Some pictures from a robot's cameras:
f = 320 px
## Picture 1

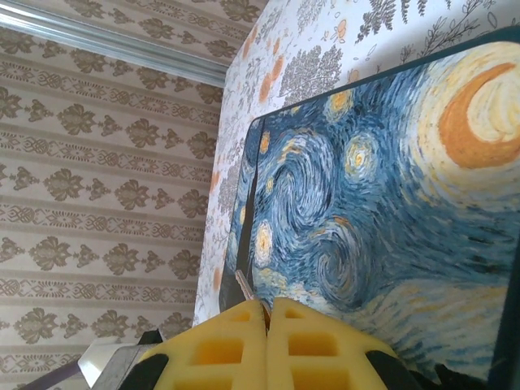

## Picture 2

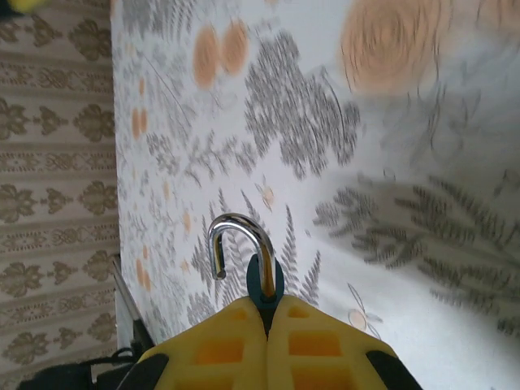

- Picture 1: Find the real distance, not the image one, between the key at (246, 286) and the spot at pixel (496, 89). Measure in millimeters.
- 133 mm
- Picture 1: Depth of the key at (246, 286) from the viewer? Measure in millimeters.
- 163 mm
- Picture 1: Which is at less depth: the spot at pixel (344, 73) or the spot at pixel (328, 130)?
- the spot at pixel (328, 130)
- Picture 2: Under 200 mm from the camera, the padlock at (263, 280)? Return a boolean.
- true
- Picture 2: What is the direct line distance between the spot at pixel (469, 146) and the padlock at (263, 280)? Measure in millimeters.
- 70 mm
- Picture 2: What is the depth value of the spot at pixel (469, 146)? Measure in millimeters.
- 86 mm
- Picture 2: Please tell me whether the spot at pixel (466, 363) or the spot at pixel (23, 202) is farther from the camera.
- the spot at pixel (23, 202)
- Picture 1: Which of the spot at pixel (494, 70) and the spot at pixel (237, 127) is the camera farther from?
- the spot at pixel (237, 127)
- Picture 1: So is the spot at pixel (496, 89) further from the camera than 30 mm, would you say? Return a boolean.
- true
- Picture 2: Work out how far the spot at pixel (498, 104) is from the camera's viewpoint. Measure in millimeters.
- 80 mm
